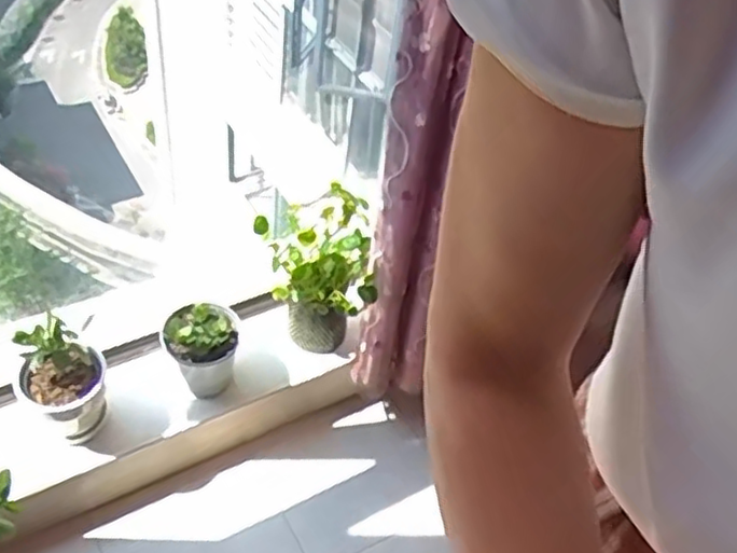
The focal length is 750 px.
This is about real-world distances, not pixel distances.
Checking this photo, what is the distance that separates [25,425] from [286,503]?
46.1 centimetres

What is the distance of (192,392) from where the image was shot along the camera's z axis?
4.254 feet

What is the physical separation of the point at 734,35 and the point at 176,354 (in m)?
1.12

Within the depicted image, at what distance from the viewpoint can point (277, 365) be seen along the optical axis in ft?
4.44

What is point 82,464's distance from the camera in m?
1.19

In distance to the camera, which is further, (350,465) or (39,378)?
(350,465)

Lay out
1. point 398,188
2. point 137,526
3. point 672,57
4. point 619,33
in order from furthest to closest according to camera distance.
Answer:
point 137,526 > point 398,188 > point 619,33 > point 672,57

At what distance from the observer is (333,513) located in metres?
1.33

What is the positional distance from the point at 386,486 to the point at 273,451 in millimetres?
217

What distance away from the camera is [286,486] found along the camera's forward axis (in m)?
1.34

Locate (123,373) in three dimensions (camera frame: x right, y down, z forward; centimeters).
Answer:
(-43.3, 17.1, 130.2)

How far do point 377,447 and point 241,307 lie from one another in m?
0.37

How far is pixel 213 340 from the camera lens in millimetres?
1239

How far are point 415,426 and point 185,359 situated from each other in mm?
443

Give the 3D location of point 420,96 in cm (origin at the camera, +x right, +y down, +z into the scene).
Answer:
(6.8, -24.0, 100.7)

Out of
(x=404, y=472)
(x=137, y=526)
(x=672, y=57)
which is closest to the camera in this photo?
(x=672, y=57)

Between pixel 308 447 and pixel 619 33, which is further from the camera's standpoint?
pixel 308 447

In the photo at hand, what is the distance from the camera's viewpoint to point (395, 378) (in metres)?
1.40

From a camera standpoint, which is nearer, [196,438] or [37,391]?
[37,391]

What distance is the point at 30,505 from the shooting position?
114.4 cm

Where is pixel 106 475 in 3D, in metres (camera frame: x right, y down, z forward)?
(-0.435, 0.330, 1.225)

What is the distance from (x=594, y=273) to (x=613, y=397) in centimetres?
11.2

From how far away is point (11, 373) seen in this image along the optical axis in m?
1.23
